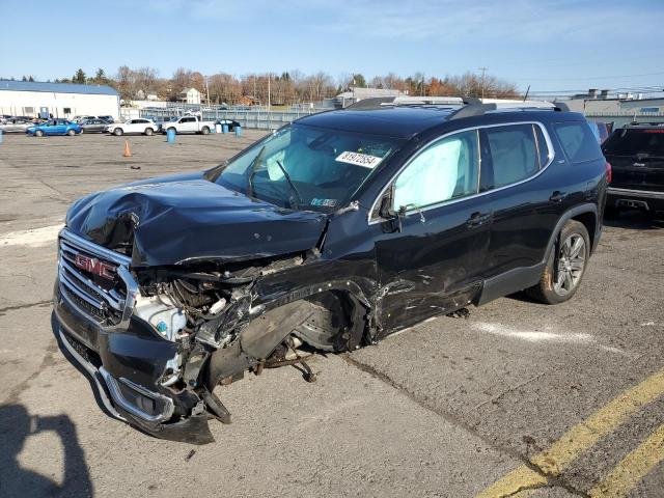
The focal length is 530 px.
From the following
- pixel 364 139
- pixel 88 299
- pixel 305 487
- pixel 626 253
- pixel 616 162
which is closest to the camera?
pixel 305 487

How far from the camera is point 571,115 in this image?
5.40 meters

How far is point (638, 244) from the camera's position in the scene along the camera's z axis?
8000 mm

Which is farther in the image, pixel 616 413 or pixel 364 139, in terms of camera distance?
pixel 364 139

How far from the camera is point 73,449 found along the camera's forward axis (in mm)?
3021

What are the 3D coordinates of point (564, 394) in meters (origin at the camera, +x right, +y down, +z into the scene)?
(1.62, 1.02, 3.69)

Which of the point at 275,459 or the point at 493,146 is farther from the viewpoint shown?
the point at 493,146

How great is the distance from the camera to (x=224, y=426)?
3.29m

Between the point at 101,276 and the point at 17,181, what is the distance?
13481mm

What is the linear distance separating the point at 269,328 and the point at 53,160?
21221mm

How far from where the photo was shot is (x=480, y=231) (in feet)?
13.6

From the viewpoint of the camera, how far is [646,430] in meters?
3.27

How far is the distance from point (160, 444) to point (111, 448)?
0.27 meters

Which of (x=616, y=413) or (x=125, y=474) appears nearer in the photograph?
(x=125, y=474)

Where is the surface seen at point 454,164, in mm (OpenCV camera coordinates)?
(957, -658, 4129)

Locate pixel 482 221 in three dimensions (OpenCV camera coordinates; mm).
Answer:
(1184, -216, 4160)

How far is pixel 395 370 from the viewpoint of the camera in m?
3.97

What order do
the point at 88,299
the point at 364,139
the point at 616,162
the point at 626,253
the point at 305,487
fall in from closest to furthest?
the point at 305,487 → the point at 88,299 → the point at 364,139 → the point at 626,253 → the point at 616,162

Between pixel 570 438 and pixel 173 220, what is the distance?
8.77 feet

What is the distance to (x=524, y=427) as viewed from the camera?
129 inches

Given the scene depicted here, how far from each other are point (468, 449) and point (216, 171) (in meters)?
3.11

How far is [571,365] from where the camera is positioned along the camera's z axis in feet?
13.6

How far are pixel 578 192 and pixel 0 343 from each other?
5.29 meters
